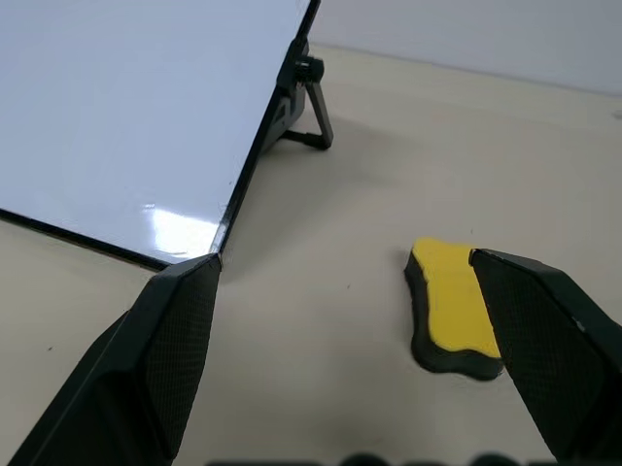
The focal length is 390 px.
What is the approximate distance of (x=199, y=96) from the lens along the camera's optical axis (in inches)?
8.06

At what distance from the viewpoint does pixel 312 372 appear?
159 mm

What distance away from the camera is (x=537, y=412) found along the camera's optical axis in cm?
7.4

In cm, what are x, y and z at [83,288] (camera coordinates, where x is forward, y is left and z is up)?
(17.9, 10.5, -2.6)

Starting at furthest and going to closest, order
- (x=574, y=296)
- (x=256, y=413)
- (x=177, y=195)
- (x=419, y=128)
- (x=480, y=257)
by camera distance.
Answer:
(x=419, y=128)
(x=177, y=195)
(x=256, y=413)
(x=480, y=257)
(x=574, y=296)

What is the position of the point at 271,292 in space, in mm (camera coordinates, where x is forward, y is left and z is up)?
(190, 17, -30)

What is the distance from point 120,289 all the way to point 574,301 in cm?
17.6

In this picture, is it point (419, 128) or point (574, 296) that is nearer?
point (574, 296)

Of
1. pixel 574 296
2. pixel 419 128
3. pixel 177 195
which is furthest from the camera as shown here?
pixel 419 128

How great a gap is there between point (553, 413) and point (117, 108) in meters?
0.229

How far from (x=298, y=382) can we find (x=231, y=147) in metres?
0.118

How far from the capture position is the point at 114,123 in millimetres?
207

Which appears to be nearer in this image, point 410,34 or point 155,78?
point 155,78

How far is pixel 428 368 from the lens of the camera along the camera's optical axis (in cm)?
16.7

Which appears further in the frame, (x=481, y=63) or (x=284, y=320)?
(x=481, y=63)

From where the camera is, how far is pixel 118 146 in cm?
20.4

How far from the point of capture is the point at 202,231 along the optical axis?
0.187m

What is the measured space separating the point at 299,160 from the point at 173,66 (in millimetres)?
105

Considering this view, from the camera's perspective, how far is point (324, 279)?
200 millimetres

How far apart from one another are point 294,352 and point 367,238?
3.51 inches

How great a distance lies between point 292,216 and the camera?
23.3 cm

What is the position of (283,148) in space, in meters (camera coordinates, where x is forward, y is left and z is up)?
(0.290, 0.017, 0.064)

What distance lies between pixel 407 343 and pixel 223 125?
14.2cm
